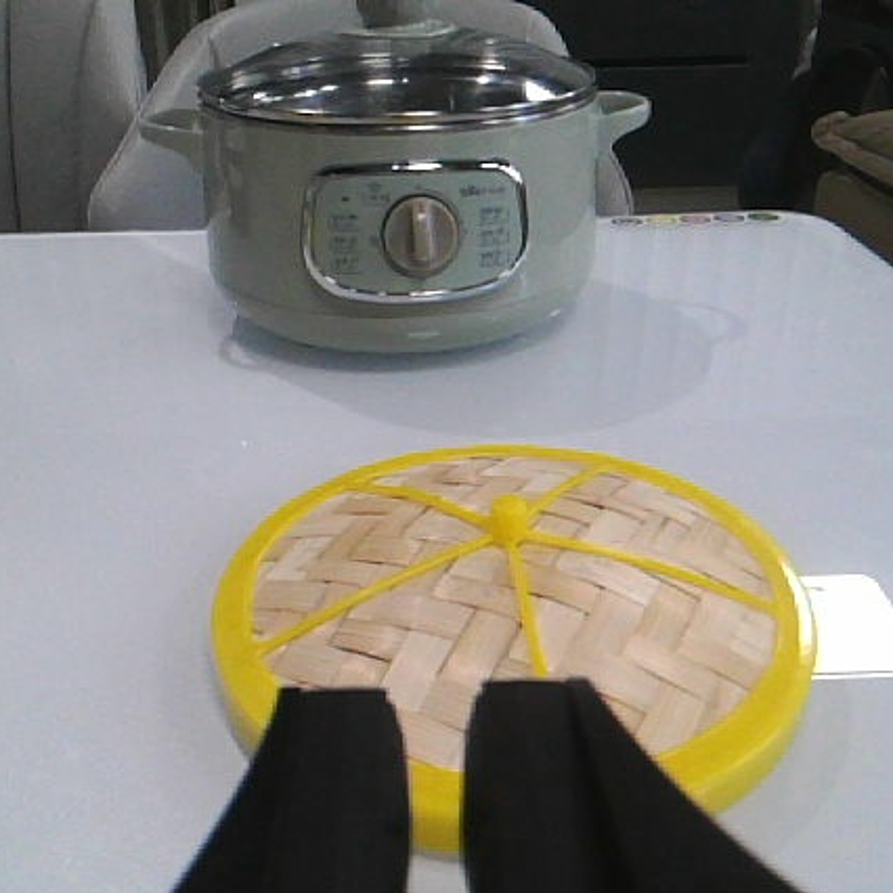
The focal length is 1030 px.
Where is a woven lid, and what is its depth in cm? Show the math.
Pixel: (432, 575)
Opposite edges: (222, 685), (802, 594)
Apparent size = sqrt((802 - 222)^2 + (685 - 594)^2) = 587 px
True size ≈ 21.1 cm
Depth = focal length * true size / apparent size = 1030 * 21.1 / 587 = 37.0 cm
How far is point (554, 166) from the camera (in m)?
0.575
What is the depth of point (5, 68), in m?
1.461
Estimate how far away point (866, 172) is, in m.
1.522
